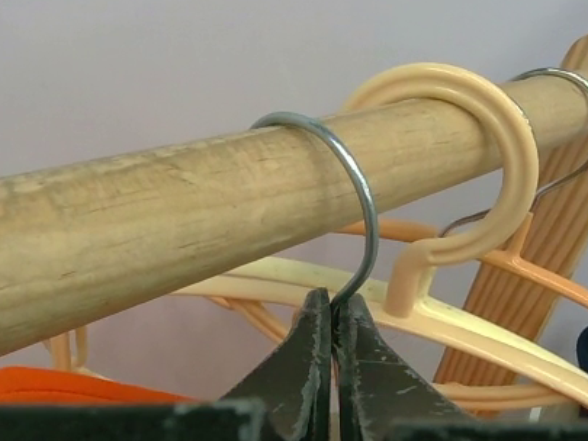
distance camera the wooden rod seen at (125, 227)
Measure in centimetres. 10cm
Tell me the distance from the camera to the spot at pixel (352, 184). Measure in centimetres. 13cm
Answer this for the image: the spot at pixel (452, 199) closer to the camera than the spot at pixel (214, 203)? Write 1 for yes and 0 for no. 0
